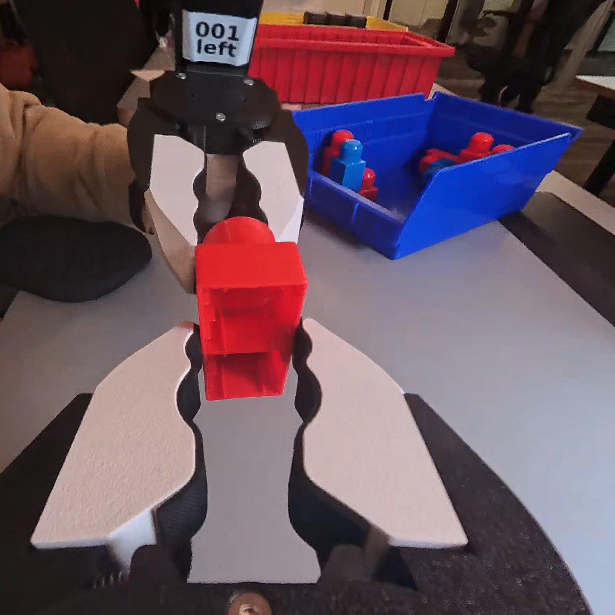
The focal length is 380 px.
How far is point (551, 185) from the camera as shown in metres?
0.692

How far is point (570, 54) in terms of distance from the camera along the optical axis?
5.269m

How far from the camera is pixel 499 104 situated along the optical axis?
385.7 centimetres

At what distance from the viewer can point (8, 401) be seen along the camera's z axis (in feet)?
0.763

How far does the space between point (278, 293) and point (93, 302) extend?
28.5 cm

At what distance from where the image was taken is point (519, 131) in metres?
0.586

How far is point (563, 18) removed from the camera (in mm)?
3107

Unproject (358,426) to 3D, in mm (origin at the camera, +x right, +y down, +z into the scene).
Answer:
(10, 27, 84)

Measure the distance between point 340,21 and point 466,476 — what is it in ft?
3.909

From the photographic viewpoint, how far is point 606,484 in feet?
0.871

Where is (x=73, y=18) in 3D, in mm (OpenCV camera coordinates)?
(-631, -752, 1018)

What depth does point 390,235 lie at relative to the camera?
1.399 feet

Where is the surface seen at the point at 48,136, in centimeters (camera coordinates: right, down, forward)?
(-25.7, -16.5, 36.0)

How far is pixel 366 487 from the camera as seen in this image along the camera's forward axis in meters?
0.070
